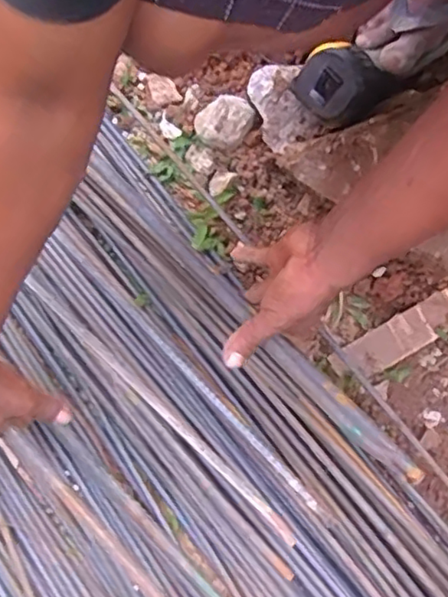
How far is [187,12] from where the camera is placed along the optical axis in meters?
0.342

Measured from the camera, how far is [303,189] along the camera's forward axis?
700 millimetres

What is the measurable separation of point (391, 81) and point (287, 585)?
505 mm

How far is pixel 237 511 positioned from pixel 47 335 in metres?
0.264

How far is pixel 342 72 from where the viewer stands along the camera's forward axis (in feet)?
1.895

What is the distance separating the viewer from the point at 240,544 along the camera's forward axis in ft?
1.914

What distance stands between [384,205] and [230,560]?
374 mm

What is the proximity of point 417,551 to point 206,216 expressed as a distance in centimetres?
39.7

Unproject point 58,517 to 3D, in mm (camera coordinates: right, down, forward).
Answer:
(-168, 222, 622)

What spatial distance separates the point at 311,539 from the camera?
0.583 metres

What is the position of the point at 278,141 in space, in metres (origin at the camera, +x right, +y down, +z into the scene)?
(0.060, -0.174, 0.672)

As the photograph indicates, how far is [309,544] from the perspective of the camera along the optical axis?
0.582 metres

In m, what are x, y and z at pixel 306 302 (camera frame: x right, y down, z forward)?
(0.064, 0.003, 0.474)

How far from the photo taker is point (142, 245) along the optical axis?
63.1 cm

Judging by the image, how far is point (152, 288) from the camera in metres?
0.651

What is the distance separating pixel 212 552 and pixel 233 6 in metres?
0.479

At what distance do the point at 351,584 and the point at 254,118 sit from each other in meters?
0.486

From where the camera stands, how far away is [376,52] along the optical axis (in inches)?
24.06
